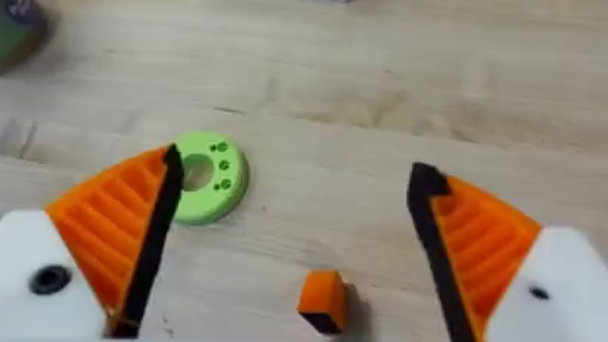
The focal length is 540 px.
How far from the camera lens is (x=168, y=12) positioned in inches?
23.72

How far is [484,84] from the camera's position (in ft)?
1.59

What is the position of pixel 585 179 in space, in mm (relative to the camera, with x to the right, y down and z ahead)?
(222, 6, 431)

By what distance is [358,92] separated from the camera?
506 mm

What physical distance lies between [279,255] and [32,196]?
0.27 metres

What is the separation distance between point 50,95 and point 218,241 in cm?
27.8

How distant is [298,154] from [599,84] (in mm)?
267

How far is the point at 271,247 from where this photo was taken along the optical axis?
1.502ft

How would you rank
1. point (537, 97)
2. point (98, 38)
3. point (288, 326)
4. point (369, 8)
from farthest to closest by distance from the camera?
point (98, 38) > point (369, 8) > point (537, 97) > point (288, 326)

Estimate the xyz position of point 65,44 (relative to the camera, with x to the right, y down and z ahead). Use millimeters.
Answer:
(-281, -149, 613)

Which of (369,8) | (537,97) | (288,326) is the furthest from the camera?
(369,8)

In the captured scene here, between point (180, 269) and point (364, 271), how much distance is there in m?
0.16

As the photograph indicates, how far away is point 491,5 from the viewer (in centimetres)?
51.9

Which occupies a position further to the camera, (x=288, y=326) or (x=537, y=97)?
(x=537, y=97)

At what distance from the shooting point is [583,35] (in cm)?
48.5

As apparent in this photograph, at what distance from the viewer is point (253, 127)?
20.18 inches

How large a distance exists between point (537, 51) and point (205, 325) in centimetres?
37.8

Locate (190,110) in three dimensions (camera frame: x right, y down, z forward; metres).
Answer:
(-0.115, -0.062, 0.536)

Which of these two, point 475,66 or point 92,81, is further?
point 92,81

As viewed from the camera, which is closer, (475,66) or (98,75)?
(475,66)

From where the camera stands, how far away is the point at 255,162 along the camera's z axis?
1.625 ft

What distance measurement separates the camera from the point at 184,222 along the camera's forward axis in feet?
1.56

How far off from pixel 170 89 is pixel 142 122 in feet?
0.15
